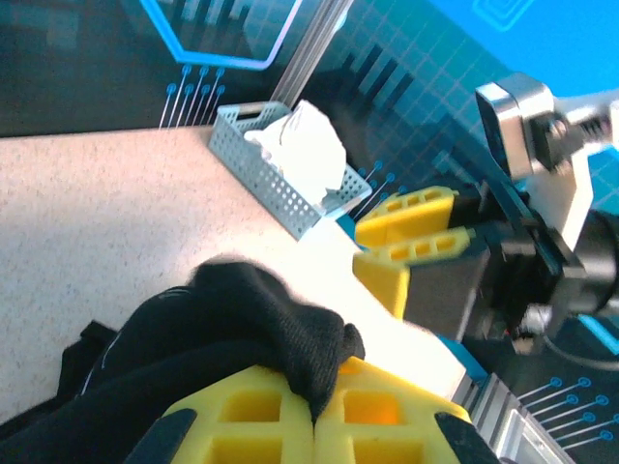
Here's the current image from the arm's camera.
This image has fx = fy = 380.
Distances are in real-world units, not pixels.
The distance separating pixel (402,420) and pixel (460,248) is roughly 136 millimeters.
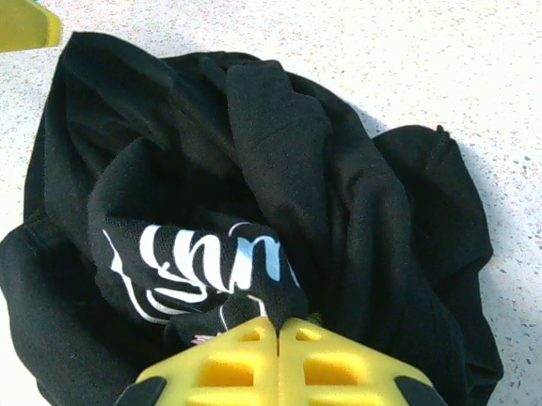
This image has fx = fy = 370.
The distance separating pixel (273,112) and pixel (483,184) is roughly 169 millimeters.
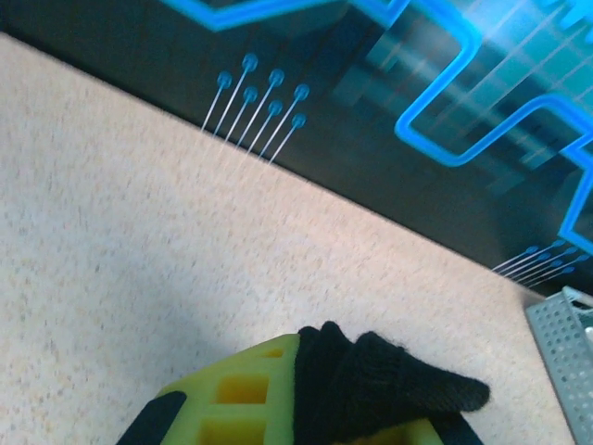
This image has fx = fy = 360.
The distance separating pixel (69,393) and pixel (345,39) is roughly 436 millimeters.
